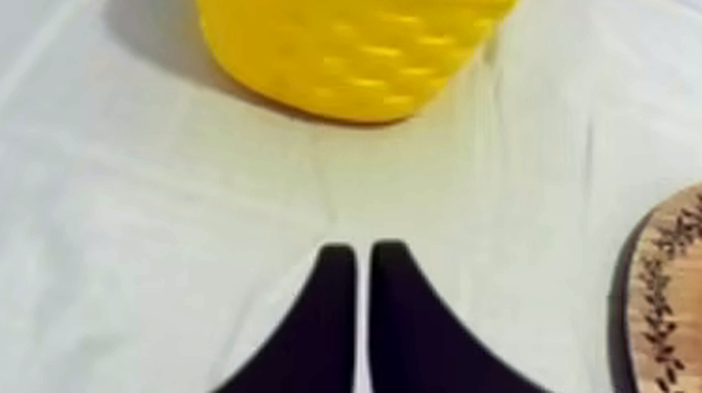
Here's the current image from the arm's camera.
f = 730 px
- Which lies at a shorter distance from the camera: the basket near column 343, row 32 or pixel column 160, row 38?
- The basket near column 343, row 32
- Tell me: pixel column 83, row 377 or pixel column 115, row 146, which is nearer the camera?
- Pixel column 83, row 377
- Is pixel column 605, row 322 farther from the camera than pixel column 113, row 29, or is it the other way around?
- Pixel column 113, row 29
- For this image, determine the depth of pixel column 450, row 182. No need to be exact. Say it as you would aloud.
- Four hundred seventeen millimetres
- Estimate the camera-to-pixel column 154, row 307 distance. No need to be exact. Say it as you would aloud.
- Three hundred sixteen millimetres
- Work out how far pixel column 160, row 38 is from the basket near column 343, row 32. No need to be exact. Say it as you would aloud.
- One hundred forty-three millimetres
